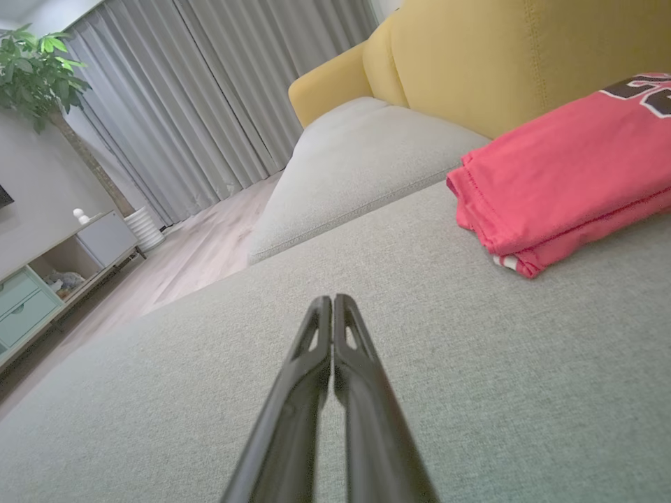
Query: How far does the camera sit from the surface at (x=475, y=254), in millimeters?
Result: Approximately 274 millimeters.
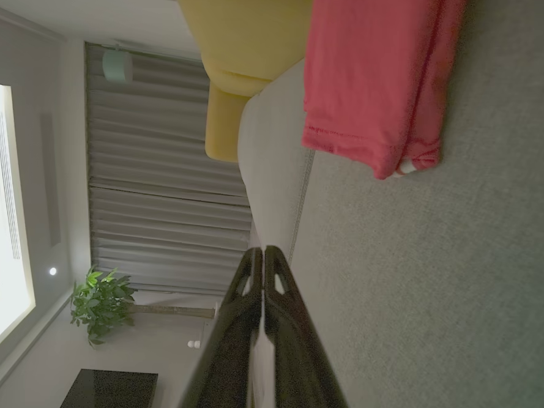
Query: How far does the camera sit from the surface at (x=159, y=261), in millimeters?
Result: Approximately 3927 millimeters.
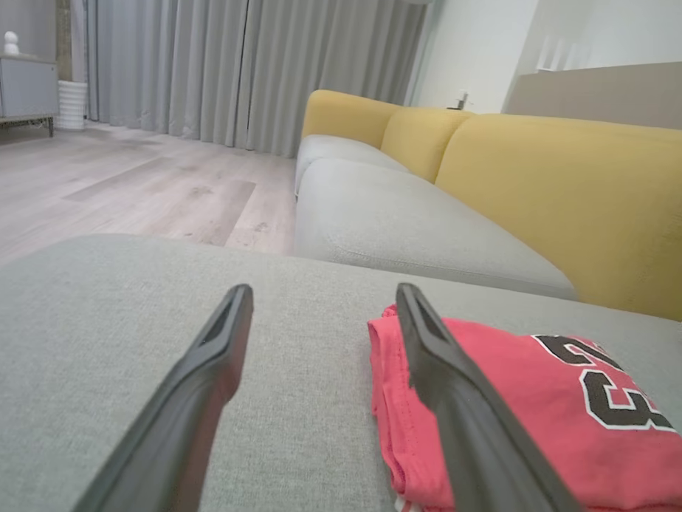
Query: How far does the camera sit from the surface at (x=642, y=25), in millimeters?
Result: Approximately 1413 millimeters.
